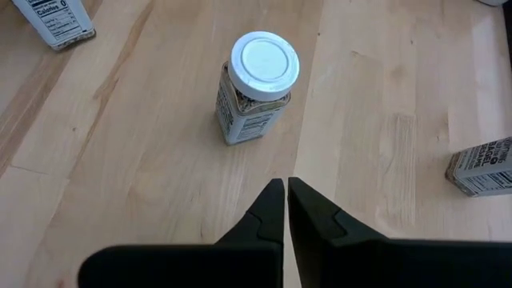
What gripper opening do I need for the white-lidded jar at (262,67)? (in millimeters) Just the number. 51
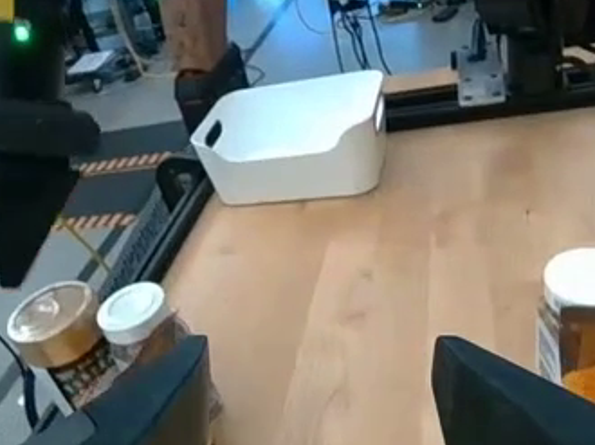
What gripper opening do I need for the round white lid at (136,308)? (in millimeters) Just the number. 41
